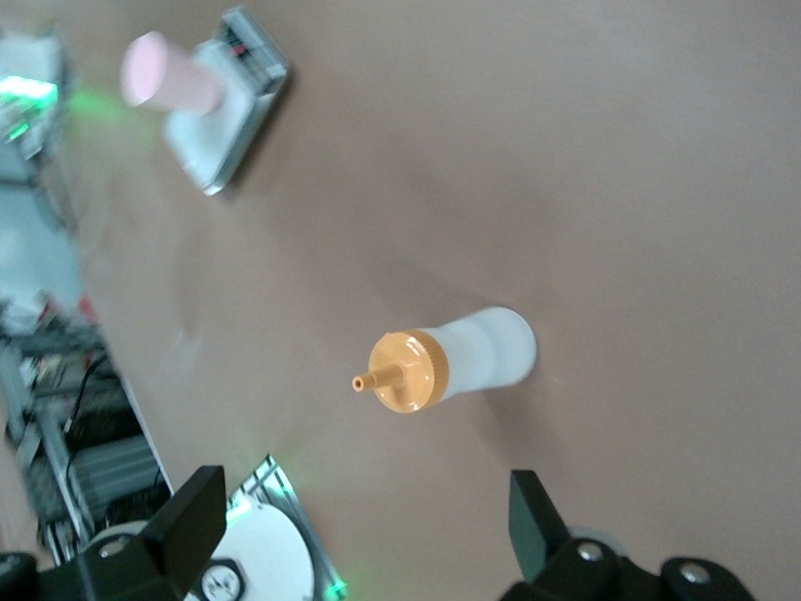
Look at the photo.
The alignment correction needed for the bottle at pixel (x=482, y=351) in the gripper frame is 71 millimeters to the right and 1 millimeter up.
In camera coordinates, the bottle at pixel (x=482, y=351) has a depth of 358 millimeters.
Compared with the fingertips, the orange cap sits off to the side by 15 millimeters to the right.
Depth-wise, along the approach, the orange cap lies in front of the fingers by 144 millimeters.
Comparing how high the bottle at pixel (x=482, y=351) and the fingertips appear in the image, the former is higher.
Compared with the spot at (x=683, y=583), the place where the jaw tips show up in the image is higher.
